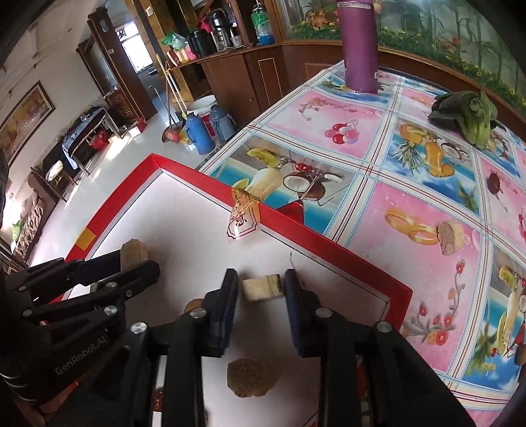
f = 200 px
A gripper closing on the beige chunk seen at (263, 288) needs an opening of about 1.3 cm.
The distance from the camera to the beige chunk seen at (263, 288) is 11.4 cm.
